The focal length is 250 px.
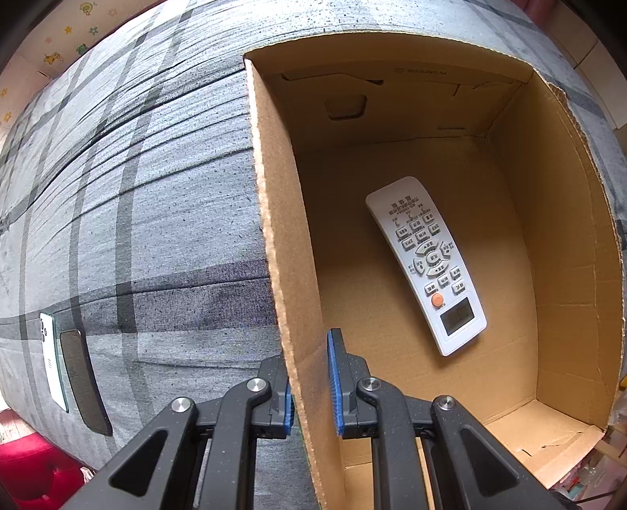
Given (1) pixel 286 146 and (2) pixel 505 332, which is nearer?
(1) pixel 286 146

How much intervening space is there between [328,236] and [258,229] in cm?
5.8

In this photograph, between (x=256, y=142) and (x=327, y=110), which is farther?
(x=327, y=110)

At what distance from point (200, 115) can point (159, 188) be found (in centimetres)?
9.6

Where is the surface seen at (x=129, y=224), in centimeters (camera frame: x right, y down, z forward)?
(-19.8, -3.7, 21.3)

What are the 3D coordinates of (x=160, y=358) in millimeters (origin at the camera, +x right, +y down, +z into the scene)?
(-145, 95, 186)

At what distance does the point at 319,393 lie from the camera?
0.086 metres

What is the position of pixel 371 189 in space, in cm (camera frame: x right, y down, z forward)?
(4.6, -5.3, 19.0)

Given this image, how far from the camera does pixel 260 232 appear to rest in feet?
0.649

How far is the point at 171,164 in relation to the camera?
0.221m

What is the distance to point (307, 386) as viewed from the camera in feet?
0.246

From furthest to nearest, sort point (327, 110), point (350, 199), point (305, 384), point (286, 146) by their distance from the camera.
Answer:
point (350, 199), point (327, 110), point (286, 146), point (305, 384)

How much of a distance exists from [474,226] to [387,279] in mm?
94

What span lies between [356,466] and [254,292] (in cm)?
17.8

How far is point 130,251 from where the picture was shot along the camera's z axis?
208 millimetres

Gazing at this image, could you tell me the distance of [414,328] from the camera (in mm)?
171

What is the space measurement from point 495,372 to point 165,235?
333 millimetres

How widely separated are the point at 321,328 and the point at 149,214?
0.710 feet

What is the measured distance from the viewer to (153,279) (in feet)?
0.658

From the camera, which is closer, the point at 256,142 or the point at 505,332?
the point at 256,142

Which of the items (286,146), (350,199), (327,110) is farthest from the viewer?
(350,199)

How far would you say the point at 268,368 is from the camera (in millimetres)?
84

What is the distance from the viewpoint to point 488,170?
18.6cm
